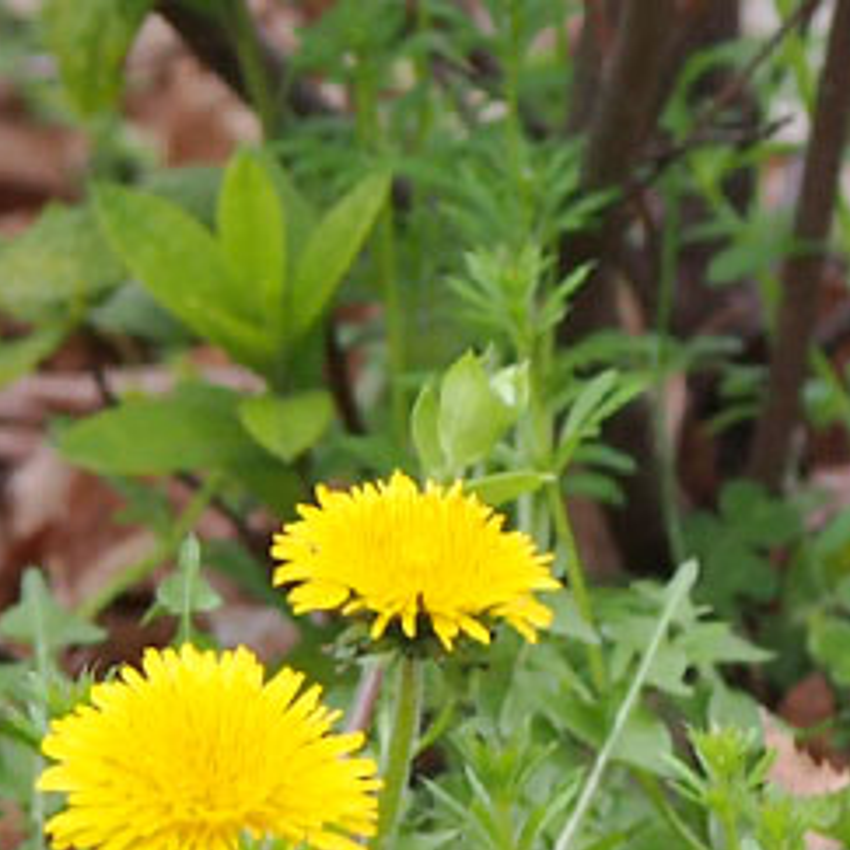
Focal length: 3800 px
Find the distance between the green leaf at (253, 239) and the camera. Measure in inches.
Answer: Looks like 24.4 in.
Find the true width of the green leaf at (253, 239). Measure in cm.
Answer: I'd put it at 1.0 cm.
